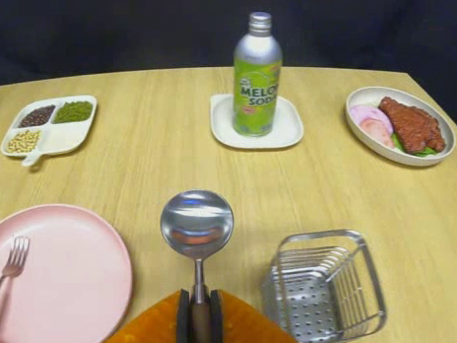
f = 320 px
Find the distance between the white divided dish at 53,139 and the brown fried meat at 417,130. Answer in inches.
Roughly 21.6 inches

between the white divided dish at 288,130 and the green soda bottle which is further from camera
The white divided dish

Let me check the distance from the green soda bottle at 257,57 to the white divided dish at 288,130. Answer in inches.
Roughly 5.8 inches

